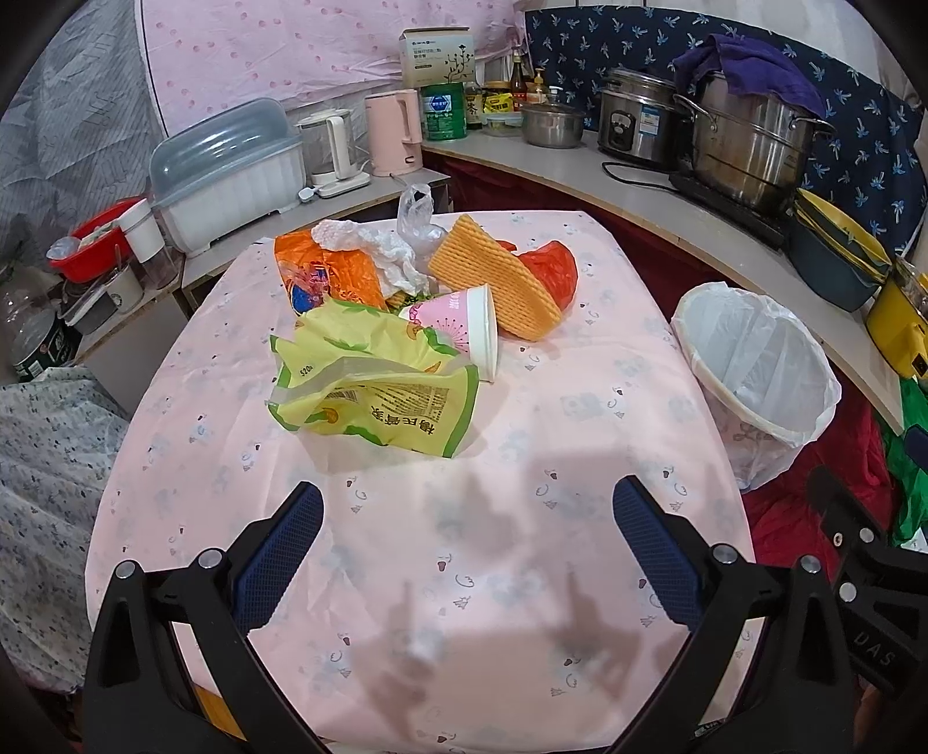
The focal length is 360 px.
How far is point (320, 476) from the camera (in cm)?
26.7
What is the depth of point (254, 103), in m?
0.560
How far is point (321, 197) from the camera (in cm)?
76.2
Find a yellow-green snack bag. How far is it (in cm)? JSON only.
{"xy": [375, 375], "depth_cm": 20.0}
